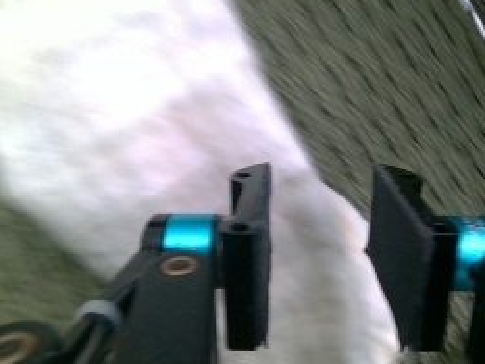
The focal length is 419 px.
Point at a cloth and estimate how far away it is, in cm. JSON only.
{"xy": [123, 112], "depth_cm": 14.7}
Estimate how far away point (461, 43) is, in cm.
16.4
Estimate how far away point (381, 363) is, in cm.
16.0
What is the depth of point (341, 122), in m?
0.16
